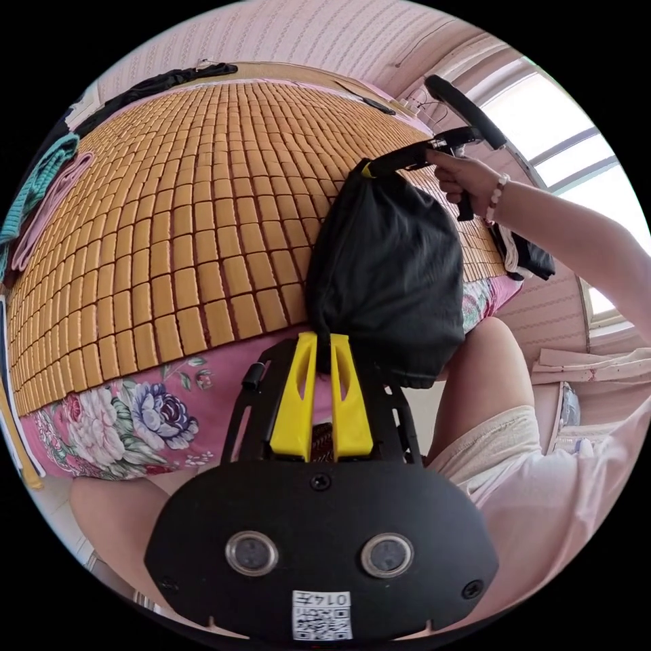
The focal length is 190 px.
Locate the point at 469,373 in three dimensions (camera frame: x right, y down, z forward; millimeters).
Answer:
(259, 76, 289)

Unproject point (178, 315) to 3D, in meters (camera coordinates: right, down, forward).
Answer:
(-0.129, -0.014, 0.133)

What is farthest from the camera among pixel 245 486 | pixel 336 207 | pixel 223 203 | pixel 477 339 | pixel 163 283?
pixel 477 339

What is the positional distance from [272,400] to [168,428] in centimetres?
13.5

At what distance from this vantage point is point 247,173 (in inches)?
7.08

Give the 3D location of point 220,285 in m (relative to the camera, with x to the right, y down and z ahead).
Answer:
(-0.097, -0.042, 0.153)

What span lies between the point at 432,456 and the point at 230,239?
0.401 m

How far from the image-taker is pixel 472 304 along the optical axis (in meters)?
0.313

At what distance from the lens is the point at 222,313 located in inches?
5.87

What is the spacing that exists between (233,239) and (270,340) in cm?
10.8

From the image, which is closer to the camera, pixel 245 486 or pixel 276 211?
pixel 245 486

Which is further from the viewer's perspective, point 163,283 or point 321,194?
point 321,194

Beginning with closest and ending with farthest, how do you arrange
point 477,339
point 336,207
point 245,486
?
1. point 245,486
2. point 336,207
3. point 477,339

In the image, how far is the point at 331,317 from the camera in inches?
6.89

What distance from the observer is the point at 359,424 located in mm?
69

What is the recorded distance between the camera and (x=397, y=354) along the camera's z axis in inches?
7.42

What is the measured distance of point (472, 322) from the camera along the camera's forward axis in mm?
326

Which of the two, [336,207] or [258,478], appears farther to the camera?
[336,207]

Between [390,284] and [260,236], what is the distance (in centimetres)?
14.5

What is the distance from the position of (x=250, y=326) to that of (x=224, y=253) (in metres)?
0.077

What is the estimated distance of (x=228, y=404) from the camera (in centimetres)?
14.4

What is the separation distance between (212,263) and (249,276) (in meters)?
0.039

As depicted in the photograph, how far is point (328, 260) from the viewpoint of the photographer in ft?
0.587
